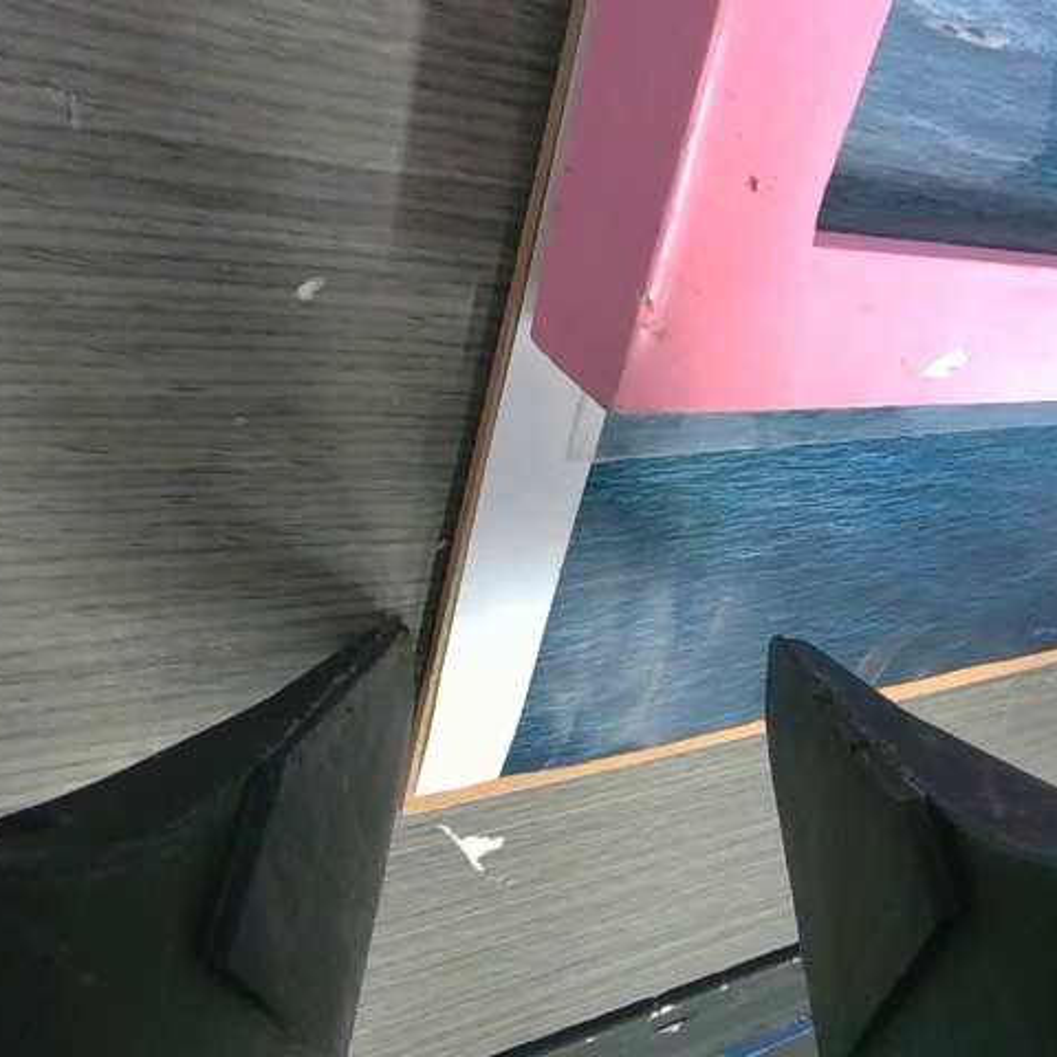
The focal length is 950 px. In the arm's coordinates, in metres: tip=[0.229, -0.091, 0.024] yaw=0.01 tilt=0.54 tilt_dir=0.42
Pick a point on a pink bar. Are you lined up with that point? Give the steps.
Pink bar: pixel (714, 309)
Where the gripper would land: (551, 604)
Error right in the image ≈ 0.006 m
Error up in the image ≈ 0.063 m
Image right, in the arm's axes = (cos(yaw), sin(yaw)) = (cos(0.01), sin(0.01)) = (1.000, 0.010)
Image up, in the arm's axes = (-sin(yaw), cos(yaw)) = (-0.010, 1.000)
Move = error right · image right + error up · image up = 0.006 · (1.000, 0.010) + 0.063 · (-0.010, 1.000) = (0.005, 0.063) m
New position = tip + move = (0.229, -0.091) + (0.005, 0.063) = (0.234, -0.028) m
Length of the move = √(0.005² + 0.063²) = 0.063 m
Lined up (within 0.02 m)? 0.063 ≥ 0.02, so no
